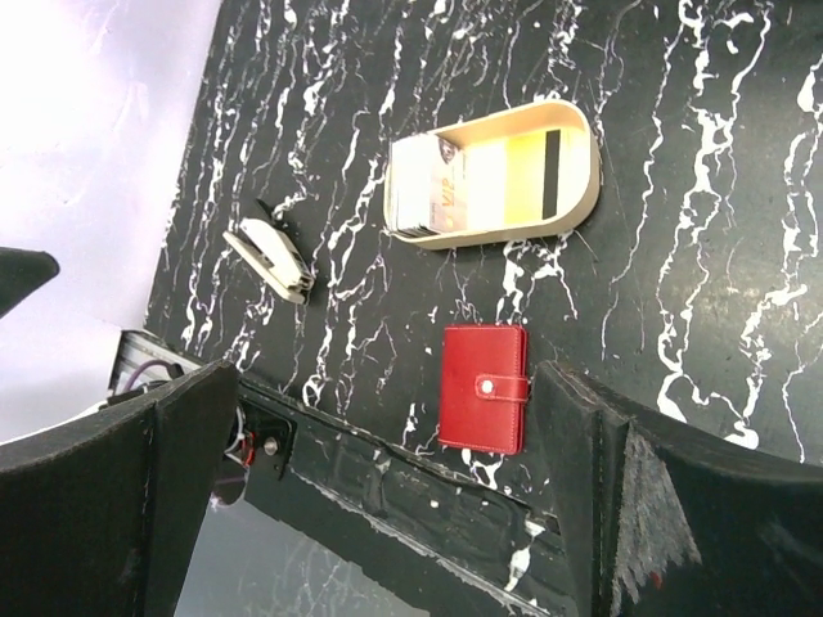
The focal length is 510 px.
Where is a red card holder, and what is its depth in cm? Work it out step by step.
Pixel: (484, 388)
Endpoints: (481, 450), (487, 326)
Apparent span = sqrt((487 - 481)^2 + (450 - 326)^2) = 124 px
Actual span: about 10.3 cm
Depth = focal length * actual span / apparent span = 510 * 10.3 / 124 = 42.4 cm
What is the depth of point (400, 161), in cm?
45.0
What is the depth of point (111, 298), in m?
0.76
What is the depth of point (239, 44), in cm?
71.6
